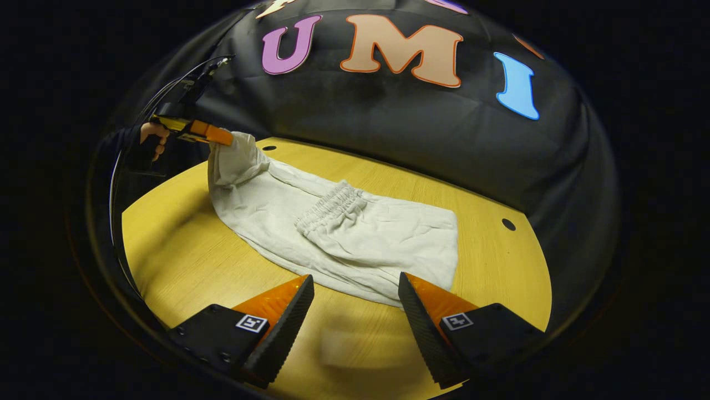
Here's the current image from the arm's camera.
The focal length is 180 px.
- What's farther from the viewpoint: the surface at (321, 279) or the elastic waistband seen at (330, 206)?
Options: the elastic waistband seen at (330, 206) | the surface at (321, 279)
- the elastic waistband seen at (330, 206)
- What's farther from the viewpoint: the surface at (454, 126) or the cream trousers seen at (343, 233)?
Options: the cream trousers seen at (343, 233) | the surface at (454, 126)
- the surface at (454, 126)
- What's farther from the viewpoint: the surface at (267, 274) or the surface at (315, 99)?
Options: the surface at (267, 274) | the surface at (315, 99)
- the surface at (315, 99)
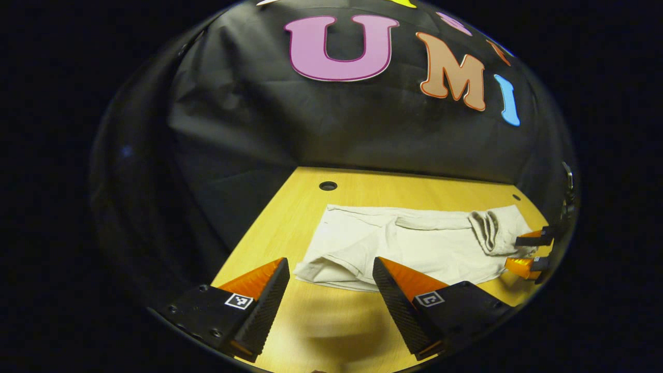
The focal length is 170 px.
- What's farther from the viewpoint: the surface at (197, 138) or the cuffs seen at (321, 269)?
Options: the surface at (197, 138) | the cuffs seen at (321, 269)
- the surface at (197, 138)
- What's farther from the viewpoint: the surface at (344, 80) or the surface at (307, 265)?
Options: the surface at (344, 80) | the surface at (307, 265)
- the surface at (344, 80)
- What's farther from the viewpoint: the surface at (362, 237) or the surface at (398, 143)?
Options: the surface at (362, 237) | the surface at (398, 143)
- the surface at (398, 143)
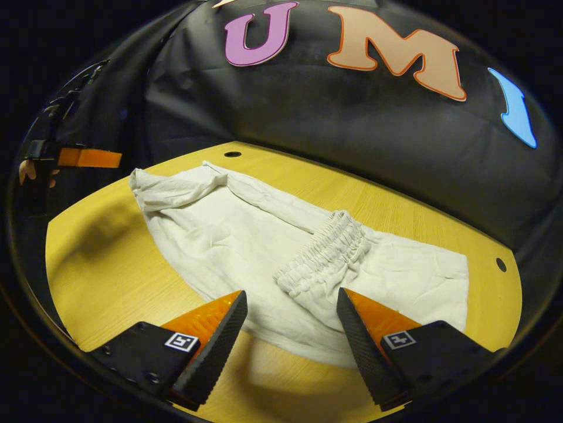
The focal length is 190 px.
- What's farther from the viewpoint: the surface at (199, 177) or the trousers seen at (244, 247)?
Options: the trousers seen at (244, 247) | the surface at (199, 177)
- the surface at (199, 177)
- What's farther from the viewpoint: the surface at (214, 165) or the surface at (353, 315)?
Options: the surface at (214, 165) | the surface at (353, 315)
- the surface at (214, 165)
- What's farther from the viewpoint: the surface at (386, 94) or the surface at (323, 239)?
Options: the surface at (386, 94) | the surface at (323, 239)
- the surface at (386, 94)
